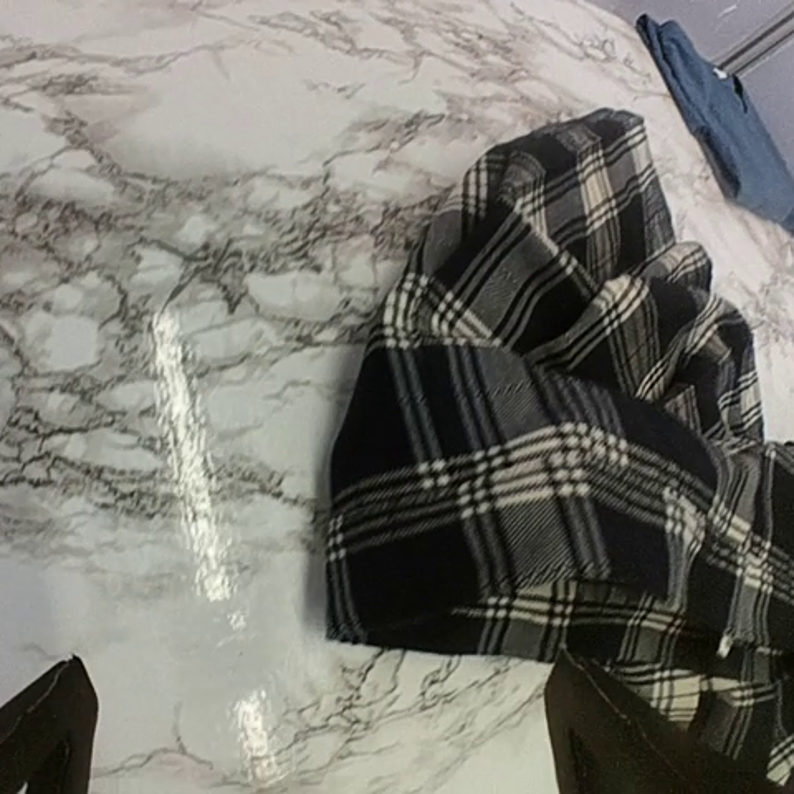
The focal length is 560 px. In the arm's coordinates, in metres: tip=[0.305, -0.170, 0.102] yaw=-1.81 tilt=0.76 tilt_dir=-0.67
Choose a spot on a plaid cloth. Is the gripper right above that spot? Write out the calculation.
Plaid cloth: pixel (558, 478)
Going straight down, the gripper lands at: (218, 627)
Error right in the picture ≈ 0.091 m
Error up in the picture ≈ 0.047 m
Picture right, in the arm's axes = (cos(yaw), sin(yaw)) = (cos(-1.81), sin(-1.81)) = (-0.237, -0.972)
Picture up, in the arm's axes = (-sin(yaw), cos(yaw)) = (0.972, -0.237)
Move = error right × picture right + error up × picture up = 0.091 × (-0.237, -0.972) + 0.047 × (0.972, -0.237) = (0.024, -0.100) m
New position = tip + move = (0.305, -0.170) + (0.024, -0.100) = (0.329, -0.270) m
Length of the move = √(0.024² + (-0.100)²) = 0.103 m
Lined up (within 0.02 m)? 0.103 ≥ 0.02, so no
